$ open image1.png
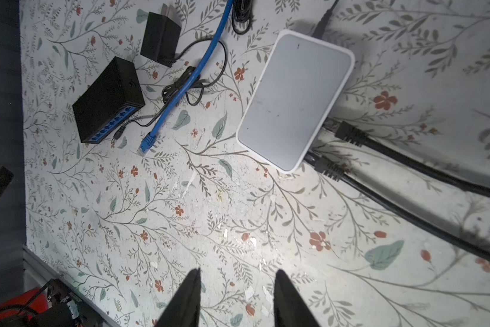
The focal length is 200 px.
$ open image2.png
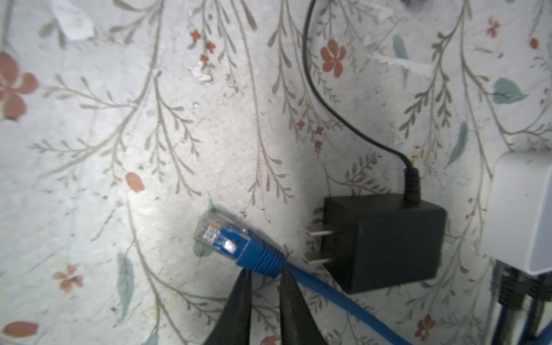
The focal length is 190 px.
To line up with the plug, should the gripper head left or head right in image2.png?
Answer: right
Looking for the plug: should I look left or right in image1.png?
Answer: left
